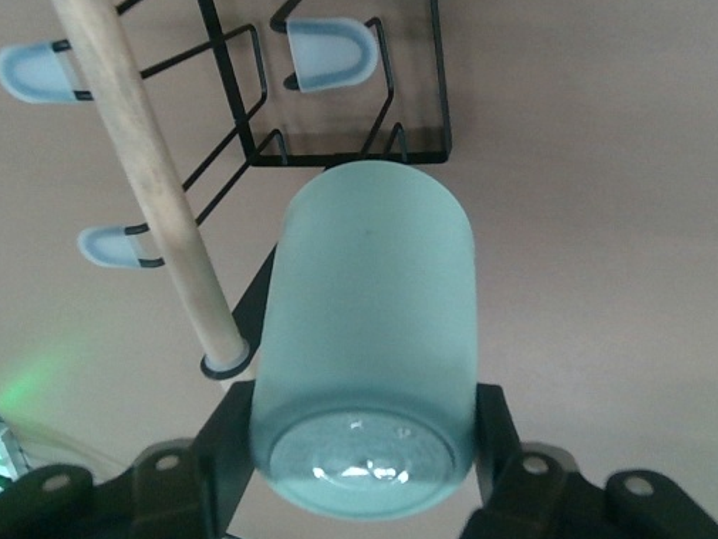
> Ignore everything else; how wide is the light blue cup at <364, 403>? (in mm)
57 millimeters.
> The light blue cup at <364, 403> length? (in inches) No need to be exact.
4 inches.
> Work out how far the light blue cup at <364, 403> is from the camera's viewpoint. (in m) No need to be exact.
0.12 meters.
